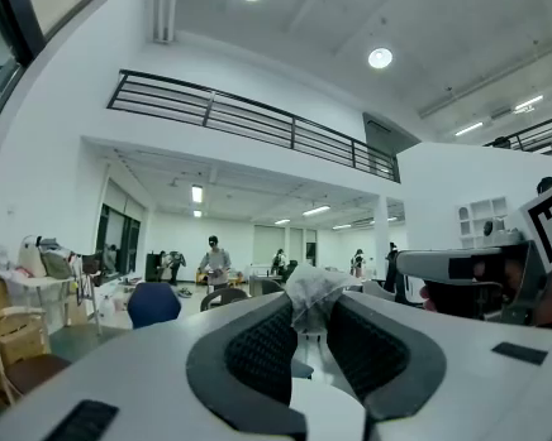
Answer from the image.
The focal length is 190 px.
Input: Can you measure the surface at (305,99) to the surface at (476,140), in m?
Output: approx 9.98 meters
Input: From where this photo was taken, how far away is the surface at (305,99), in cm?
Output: 471 centimeters, roughly.
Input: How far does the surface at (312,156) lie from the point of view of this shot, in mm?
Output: Somewhere near 4091 millimeters.
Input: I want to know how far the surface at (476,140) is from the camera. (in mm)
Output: Roughly 6209 millimeters from the viewpoint.
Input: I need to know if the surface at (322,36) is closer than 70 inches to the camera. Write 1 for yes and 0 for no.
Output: 0
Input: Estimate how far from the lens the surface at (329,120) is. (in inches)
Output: Its depth is about 195 inches.
